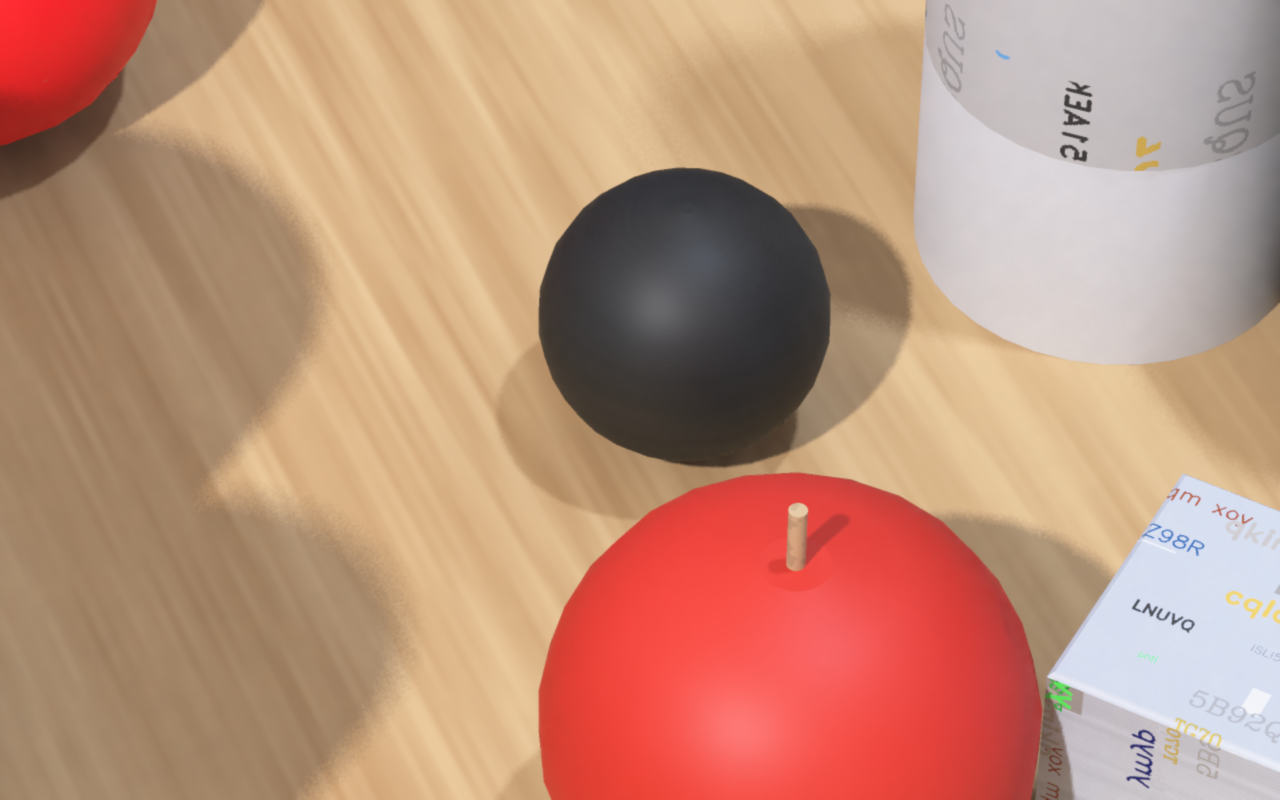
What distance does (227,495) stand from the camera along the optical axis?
2.616 feet

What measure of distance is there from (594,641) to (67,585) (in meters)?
0.108

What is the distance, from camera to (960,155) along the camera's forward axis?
80.5 centimetres

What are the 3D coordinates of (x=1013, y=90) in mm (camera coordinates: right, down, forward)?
(54, -45, 786)

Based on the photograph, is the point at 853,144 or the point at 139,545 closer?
the point at 139,545

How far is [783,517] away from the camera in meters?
0.712

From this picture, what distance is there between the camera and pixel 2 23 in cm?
81.0

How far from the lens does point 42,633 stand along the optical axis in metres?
0.778

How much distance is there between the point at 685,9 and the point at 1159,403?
4.43 inches

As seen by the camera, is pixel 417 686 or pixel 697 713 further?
pixel 417 686

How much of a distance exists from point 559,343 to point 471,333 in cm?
4.0

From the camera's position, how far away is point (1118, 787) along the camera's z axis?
0.729 metres

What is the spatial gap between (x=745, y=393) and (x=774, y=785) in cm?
9.8

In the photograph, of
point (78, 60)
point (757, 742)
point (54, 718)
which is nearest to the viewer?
point (757, 742)

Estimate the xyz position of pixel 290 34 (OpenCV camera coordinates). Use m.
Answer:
(-0.056, -0.058, 0.868)

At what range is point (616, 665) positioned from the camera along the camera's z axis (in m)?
0.705

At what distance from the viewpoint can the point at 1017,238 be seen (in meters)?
0.806
